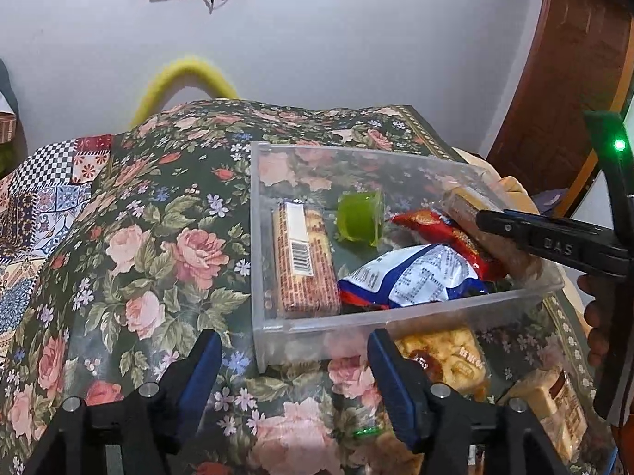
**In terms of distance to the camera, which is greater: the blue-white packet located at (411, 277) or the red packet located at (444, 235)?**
The red packet is the more distant one.

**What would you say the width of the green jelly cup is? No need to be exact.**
4 centimeters

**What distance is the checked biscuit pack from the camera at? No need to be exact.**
The checked biscuit pack sits about 20 centimeters away.

